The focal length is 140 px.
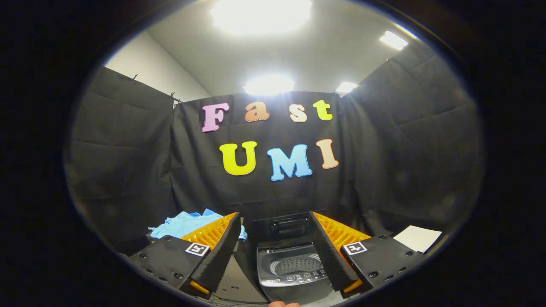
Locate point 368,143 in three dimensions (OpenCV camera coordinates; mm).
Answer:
(803, -168, 1039)

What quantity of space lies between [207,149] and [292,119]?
818mm

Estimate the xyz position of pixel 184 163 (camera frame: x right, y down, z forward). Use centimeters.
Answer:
(-78.1, 3.4, 98.6)

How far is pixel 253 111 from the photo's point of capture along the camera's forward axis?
3.997 feet

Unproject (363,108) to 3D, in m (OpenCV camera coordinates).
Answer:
(0.817, -0.562, 1.060)

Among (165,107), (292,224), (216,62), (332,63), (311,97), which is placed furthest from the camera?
(332,63)

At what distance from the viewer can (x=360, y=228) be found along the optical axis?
3.321 ft

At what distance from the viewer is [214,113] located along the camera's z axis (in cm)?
115.9

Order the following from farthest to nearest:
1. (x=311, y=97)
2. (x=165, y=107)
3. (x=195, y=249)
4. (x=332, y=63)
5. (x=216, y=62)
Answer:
(x=332, y=63)
(x=216, y=62)
(x=311, y=97)
(x=165, y=107)
(x=195, y=249)

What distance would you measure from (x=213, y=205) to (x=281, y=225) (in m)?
0.698

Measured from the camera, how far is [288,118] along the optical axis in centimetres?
122.9

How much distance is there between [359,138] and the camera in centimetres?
113.0

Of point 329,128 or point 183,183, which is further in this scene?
point 329,128

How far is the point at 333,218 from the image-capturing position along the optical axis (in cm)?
110.9

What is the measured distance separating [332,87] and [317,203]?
118.50 inches

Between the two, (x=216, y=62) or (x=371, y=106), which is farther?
(x=216, y=62)

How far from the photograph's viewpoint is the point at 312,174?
3.804ft

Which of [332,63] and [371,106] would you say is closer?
[371,106]

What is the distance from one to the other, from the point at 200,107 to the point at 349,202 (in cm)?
179.0

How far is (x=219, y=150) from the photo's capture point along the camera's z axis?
1.120 meters

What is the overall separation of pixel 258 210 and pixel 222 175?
44.2 cm

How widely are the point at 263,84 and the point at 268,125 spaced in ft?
6.412

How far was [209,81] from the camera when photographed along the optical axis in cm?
209.4
